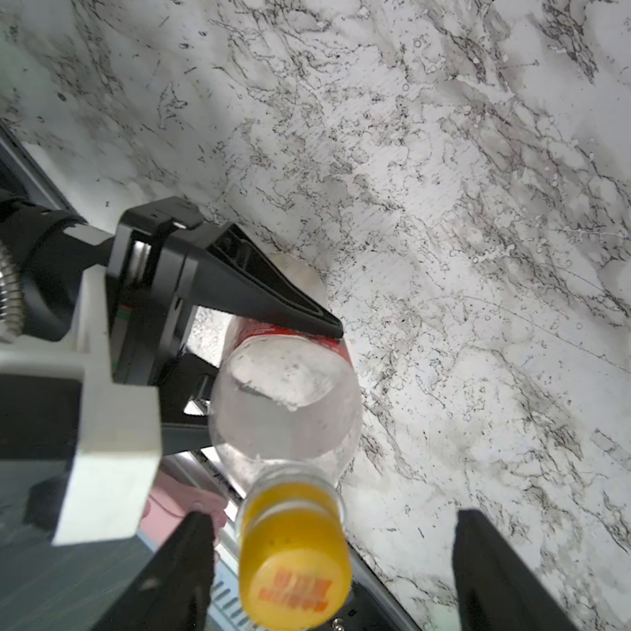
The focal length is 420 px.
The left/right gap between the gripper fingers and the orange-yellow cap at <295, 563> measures 11 mm to the left.
